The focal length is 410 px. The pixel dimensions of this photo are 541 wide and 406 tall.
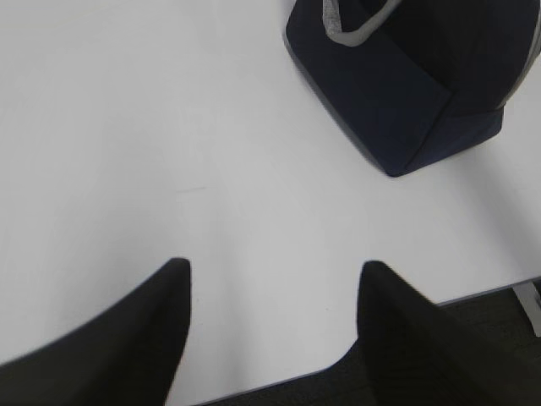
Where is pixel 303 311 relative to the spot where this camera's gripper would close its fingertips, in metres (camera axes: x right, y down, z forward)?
(0.025, 0.072, 0.229)

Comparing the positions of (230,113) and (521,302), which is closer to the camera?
(230,113)

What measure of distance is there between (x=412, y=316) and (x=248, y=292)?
0.921 feet

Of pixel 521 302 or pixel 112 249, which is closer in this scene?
pixel 112 249

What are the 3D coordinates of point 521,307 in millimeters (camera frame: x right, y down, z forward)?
(700, 332, 1172)

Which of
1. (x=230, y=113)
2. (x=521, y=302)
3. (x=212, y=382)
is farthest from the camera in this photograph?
(x=521, y=302)

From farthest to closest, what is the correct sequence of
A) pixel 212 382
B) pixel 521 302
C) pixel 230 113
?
pixel 521 302, pixel 230 113, pixel 212 382

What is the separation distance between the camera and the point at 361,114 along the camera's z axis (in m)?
0.42

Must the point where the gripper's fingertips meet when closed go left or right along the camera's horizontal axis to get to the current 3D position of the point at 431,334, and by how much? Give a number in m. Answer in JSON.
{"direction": "right", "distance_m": 0.028}

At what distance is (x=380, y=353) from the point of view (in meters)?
0.10

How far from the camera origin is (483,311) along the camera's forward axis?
116.4 centimetres

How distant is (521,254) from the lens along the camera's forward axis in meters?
0.38

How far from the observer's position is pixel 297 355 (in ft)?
1.09

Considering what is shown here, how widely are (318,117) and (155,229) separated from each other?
8.37 inches

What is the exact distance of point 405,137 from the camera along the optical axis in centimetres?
38.0

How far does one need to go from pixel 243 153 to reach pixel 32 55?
0.29 m

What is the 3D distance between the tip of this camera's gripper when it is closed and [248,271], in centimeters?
25.0

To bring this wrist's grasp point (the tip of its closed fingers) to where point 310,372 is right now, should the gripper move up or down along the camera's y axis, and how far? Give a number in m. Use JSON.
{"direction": "down", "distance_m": 0.112}

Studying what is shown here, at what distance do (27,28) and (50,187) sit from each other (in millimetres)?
250

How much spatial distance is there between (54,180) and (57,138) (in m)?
0.05

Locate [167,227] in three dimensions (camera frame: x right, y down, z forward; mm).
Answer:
(-95, 37, 385)

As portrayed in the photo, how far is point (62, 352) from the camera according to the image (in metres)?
0.07

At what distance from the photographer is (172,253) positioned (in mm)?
372

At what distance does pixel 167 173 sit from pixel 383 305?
345 millimetres

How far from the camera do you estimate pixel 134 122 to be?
449 mm

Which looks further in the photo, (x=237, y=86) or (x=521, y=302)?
(x=521, y=302)

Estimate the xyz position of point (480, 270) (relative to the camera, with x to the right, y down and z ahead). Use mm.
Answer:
(186, 72, 371)
